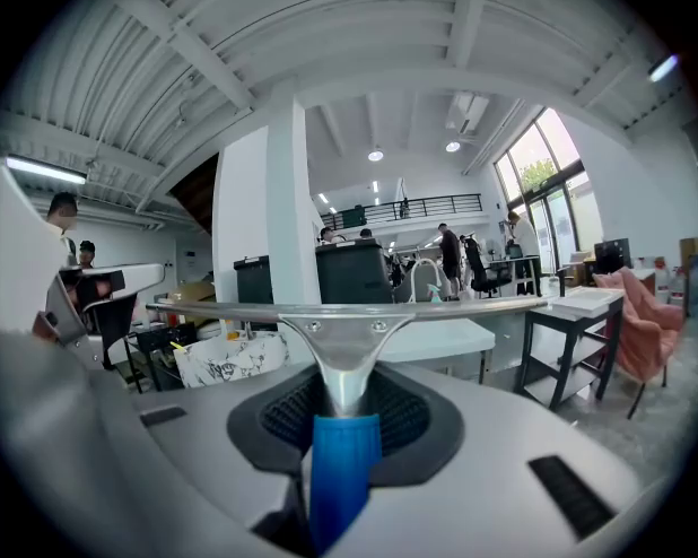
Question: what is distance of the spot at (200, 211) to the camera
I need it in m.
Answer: About 2.172 m.

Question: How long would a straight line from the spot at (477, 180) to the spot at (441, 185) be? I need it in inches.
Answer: About 59.8 in.

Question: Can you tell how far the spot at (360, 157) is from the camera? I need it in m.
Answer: About 5.595 m.

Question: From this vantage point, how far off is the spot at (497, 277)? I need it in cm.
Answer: About 207.0 cm.

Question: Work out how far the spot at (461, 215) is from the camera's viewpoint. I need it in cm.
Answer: About 529.4 cm.

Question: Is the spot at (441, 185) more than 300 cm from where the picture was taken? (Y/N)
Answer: Y.

